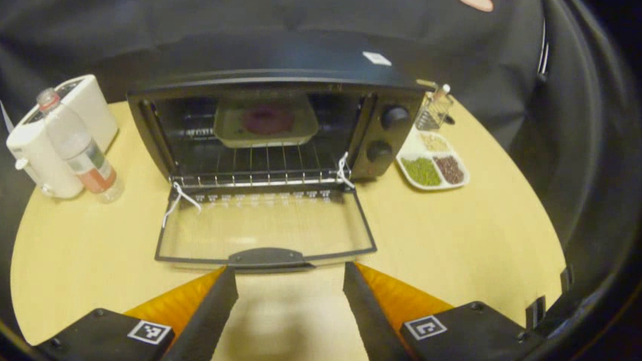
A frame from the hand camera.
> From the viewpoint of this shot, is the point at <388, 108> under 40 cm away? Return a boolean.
True
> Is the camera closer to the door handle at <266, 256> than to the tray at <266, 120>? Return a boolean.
True
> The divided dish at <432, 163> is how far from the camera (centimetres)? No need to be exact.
43 cm.
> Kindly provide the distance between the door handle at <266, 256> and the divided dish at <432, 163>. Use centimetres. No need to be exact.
35 cm.
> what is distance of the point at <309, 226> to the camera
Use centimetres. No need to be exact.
33 cm.
